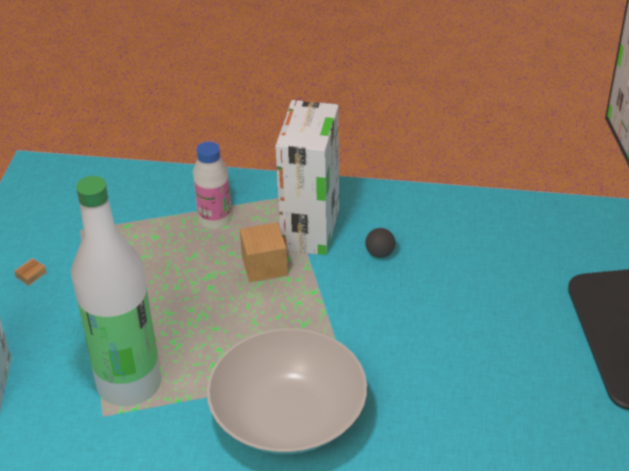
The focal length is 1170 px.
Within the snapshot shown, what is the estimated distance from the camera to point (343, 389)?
1.341 m

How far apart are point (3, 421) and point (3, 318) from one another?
0.165 metres

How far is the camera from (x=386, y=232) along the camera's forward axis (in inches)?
59.38

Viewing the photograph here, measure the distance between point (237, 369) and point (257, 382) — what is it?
1.12 inches

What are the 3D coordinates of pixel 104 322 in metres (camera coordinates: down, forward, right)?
(0.093, 1.258, -0.225)

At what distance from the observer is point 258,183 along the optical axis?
164.5 centimetres

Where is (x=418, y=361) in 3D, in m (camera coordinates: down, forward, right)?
(0.150, 1.396, 0.124)

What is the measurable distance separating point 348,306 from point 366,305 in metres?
0.024

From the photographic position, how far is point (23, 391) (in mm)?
1374

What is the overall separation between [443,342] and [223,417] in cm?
29.1

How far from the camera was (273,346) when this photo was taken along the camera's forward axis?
1374mm

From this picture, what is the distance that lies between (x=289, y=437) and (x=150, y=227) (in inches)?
16.02

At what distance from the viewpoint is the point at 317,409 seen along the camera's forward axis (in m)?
1.339

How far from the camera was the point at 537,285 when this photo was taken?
1.486 m

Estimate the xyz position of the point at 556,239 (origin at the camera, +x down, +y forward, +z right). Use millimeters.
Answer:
(5, 1549, 319)

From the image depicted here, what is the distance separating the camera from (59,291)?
149.5 cm

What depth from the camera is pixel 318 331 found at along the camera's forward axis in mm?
1434

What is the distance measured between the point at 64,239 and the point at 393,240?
43.9cm
